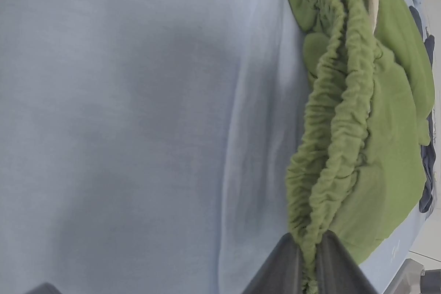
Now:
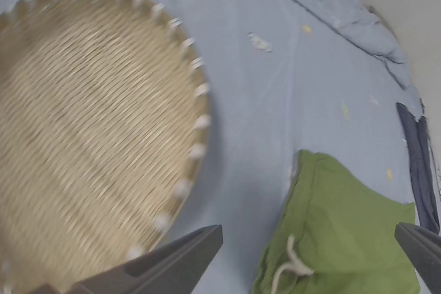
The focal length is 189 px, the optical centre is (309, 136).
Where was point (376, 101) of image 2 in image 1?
out of view
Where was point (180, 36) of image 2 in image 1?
out of view
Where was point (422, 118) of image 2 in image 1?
[430, 36]
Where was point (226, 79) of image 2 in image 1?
out of view
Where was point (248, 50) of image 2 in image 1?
out of view
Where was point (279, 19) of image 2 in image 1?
out of view
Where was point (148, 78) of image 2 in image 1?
out of view
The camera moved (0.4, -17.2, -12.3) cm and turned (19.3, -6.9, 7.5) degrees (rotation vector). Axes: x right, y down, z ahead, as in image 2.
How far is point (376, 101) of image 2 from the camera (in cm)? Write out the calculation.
Same point in image 1: out of view, so can't triangulate
Estimated depth: about 60.3 cm
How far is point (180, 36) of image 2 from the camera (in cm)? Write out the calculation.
Same point in image 1: out of view, so can't triangulate
Estimated depth: about 14.5 cm
